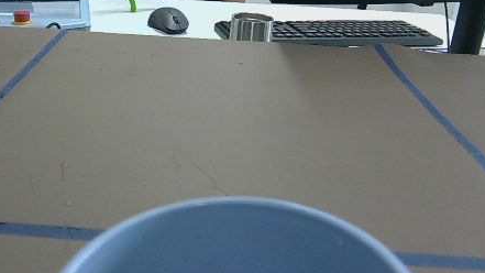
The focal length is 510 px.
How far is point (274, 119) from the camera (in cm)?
44.3
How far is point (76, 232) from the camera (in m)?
0.289
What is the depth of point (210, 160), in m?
0.373
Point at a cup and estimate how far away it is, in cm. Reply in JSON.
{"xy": [250, 28], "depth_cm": 68.0}
